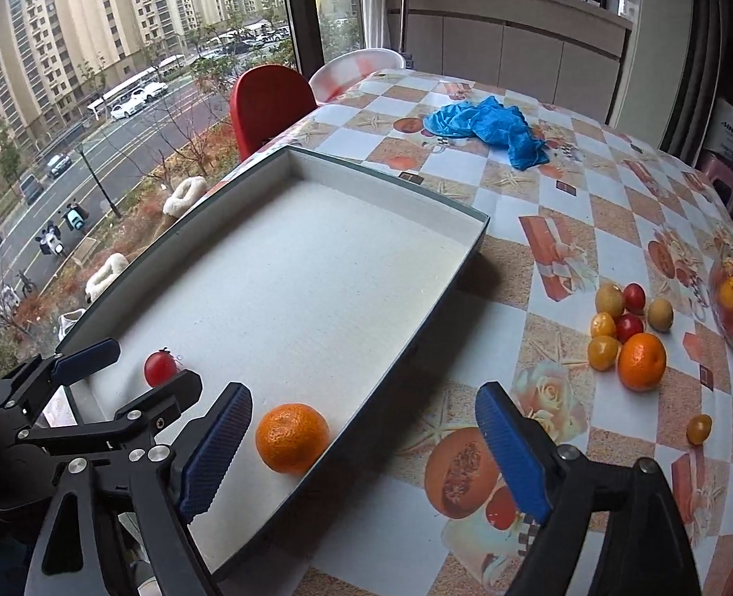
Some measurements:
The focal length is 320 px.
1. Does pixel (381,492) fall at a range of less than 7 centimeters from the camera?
No.
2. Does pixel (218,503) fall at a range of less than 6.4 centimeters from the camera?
No.
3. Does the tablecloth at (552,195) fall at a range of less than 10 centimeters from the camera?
No.
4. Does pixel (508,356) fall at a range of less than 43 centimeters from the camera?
Yes.
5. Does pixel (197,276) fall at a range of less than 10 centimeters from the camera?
No.
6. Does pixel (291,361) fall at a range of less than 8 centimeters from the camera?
No.
